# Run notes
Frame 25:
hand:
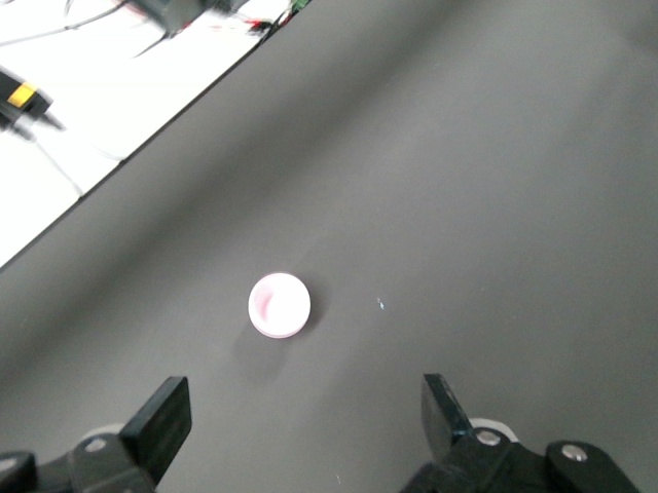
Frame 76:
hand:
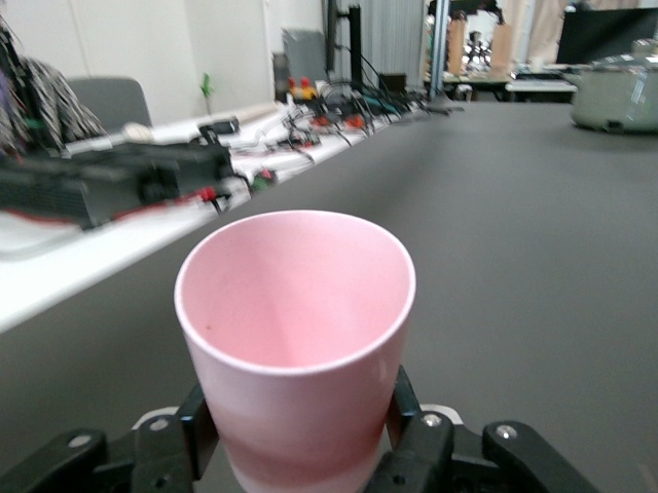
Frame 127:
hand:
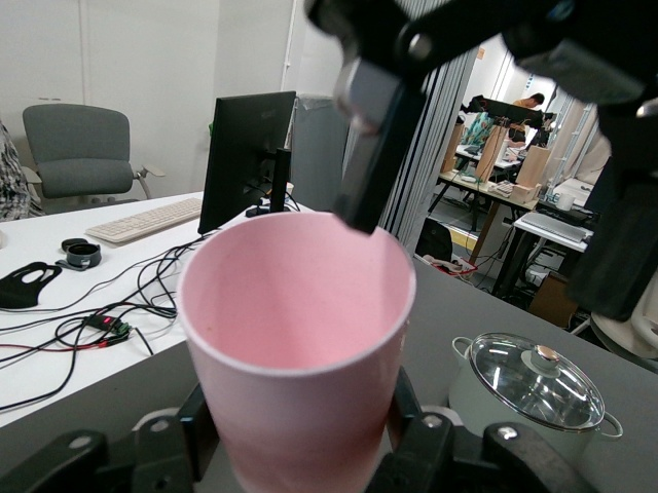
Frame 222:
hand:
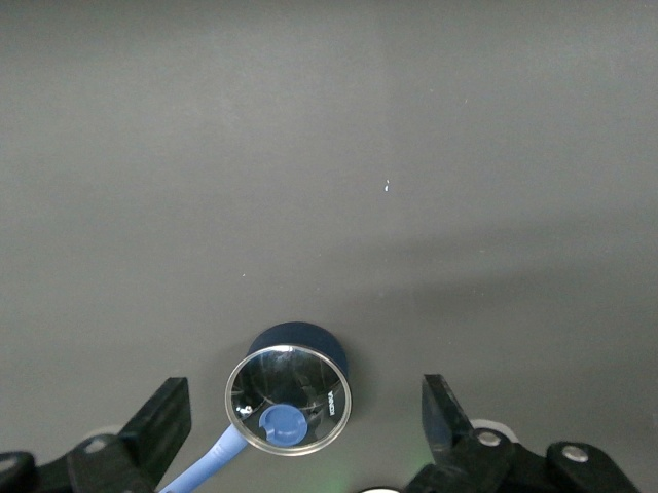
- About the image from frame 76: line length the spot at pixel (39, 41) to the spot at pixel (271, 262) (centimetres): 233
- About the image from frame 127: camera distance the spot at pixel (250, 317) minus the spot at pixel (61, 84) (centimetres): -177
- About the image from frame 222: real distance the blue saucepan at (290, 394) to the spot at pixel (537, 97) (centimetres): 52
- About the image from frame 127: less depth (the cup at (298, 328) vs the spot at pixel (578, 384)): cup at (298, 328)
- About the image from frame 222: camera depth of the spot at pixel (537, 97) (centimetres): 51
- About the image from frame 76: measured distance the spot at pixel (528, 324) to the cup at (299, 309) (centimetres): 21
